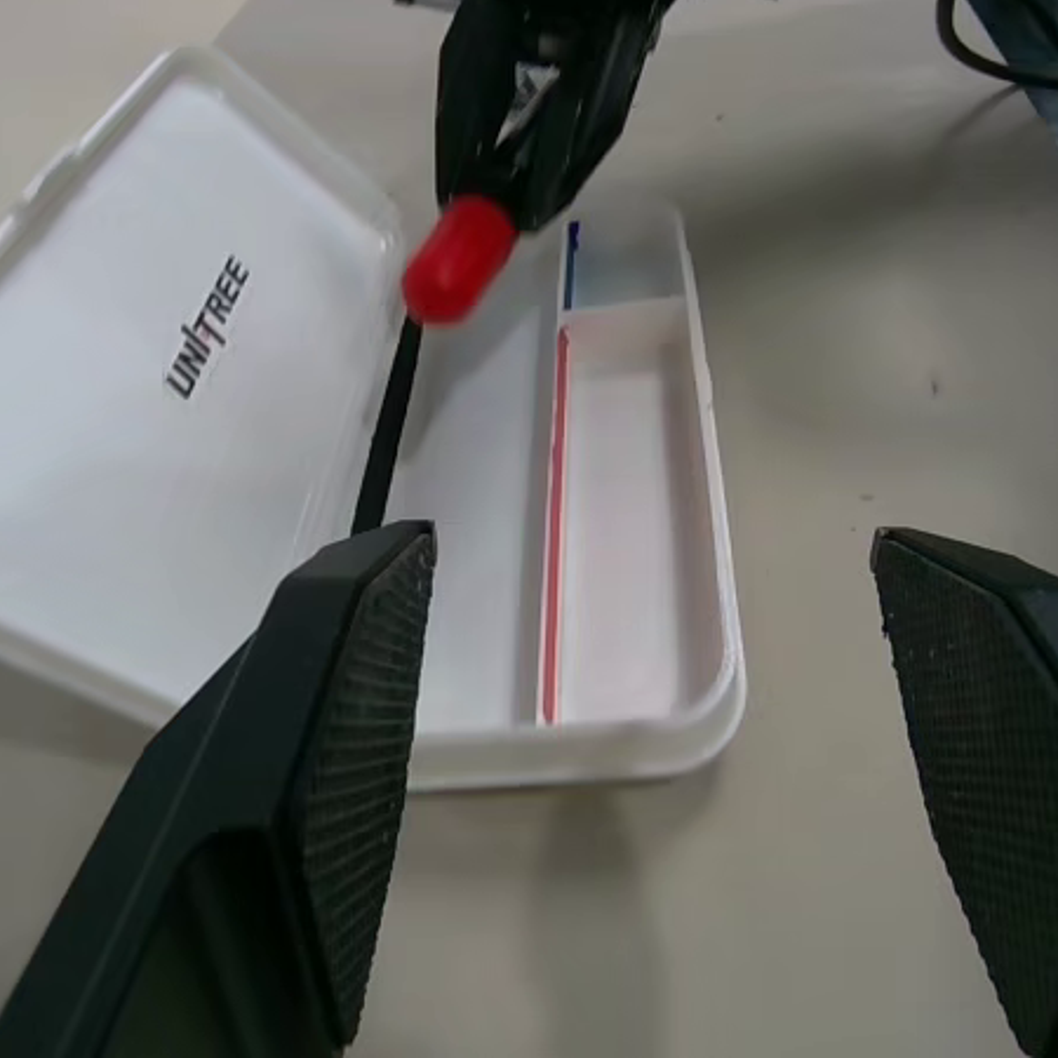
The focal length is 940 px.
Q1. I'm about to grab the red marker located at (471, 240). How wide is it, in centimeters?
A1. I'd say 1.6 centimeters.

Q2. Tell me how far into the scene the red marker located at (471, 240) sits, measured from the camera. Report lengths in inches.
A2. About 8.3 inches from the camera.

